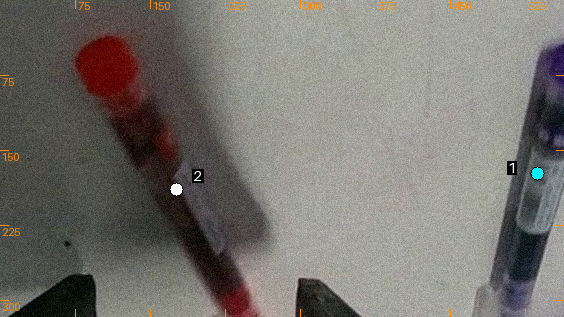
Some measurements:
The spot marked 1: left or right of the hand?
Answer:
Right
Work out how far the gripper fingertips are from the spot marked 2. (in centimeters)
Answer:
3.1 centimeters
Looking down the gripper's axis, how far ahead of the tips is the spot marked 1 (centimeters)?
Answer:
2.9 centimeters
